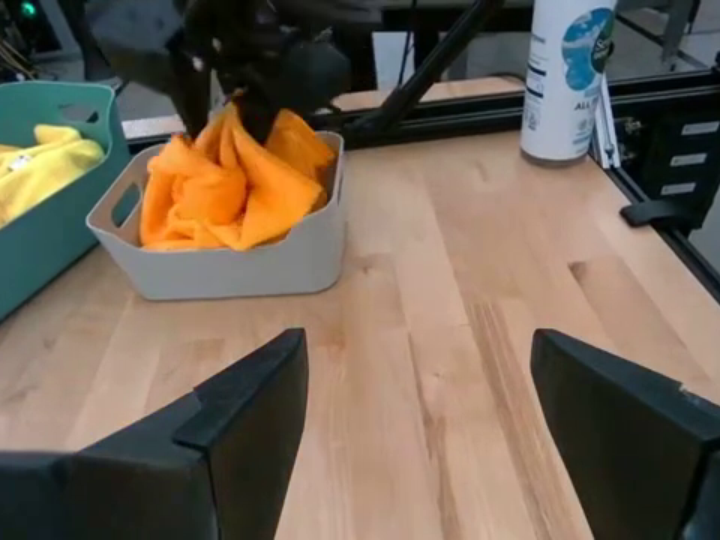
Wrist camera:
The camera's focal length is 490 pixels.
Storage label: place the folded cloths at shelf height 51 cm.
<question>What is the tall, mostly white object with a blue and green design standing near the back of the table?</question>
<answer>It is a cylindrical container with a printed label.</answer>
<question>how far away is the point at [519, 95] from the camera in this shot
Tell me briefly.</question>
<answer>61.3 centimeters, roughly.</answer>
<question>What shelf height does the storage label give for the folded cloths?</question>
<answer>51 cm</answer>
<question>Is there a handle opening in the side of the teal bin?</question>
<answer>Yes, the teal bin has a handle opening near its rim.</answer>
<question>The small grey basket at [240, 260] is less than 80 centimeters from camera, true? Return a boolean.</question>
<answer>True</answer>
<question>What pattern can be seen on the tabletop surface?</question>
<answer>It has a wood grain pattern made up of light and darker strips.</answer>
